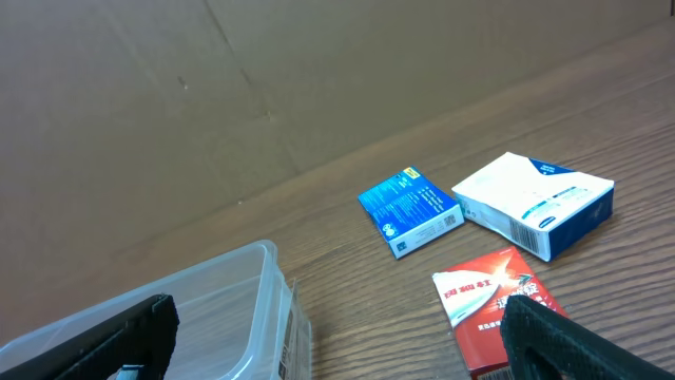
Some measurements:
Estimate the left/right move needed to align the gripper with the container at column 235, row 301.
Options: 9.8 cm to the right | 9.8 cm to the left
9.8 cm to the left
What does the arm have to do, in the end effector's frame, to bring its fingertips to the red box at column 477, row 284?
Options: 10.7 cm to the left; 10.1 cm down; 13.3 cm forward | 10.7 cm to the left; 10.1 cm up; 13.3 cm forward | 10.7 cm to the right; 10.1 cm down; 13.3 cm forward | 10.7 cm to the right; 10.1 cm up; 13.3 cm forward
10.7 cm to the right; 10.1 cm down; 13.3 cm forward
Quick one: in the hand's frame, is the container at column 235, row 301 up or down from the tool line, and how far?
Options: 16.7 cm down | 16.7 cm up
16.7 cm down
